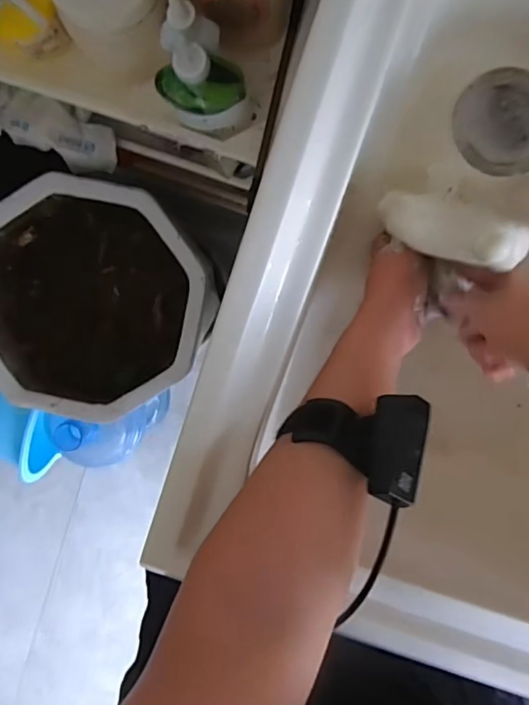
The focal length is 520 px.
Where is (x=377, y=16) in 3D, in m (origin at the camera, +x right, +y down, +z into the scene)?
(0.073, -0.217, 0.327)

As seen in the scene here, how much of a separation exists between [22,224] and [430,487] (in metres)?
0.692

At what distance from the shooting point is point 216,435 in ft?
1.196

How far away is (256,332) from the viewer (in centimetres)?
35.5

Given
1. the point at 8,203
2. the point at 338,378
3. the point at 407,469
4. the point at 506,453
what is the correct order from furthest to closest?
the point at 8,203, the point at 506,453, the point at 338,378, the point at 407,469

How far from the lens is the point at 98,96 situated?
1.714 feet

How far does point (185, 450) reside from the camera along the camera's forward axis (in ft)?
1.189

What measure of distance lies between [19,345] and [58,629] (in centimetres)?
93.9

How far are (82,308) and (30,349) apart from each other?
0.340 feet

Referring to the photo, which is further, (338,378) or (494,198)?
(494,198)

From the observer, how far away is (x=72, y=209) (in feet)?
2.642

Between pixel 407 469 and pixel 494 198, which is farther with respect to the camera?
pixel 494 198

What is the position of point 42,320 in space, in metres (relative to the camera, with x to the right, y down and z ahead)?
(-0.354, -0.052, 0.834)

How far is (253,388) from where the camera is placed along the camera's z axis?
364 millimetres

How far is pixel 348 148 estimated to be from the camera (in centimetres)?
34.3

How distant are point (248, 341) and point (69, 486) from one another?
1158 millimetres

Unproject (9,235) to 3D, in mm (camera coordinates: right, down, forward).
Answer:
(-388, -180, 795)

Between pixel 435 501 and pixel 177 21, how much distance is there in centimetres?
56.3

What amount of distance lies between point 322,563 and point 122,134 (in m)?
0.629

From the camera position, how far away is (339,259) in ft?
1.793

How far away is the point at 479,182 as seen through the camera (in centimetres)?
56.1

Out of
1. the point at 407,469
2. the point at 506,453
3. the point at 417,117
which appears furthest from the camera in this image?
the point at 506,453

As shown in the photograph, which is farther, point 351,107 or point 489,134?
point 489,134
